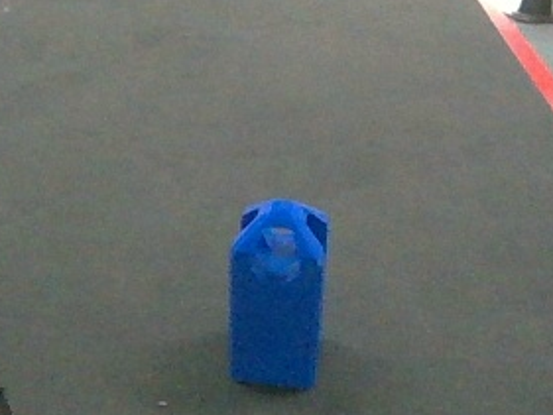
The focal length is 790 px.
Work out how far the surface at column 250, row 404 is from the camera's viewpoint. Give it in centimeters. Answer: 39.6 cm
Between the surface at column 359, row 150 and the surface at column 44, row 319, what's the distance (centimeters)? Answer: 32.2 cm
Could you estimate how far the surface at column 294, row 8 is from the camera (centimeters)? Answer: 104.6 cm
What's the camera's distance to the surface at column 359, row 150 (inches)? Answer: 26.6 in
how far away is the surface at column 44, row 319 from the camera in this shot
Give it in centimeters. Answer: 45.5 cm
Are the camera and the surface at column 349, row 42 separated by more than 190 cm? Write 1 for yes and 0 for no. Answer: 0
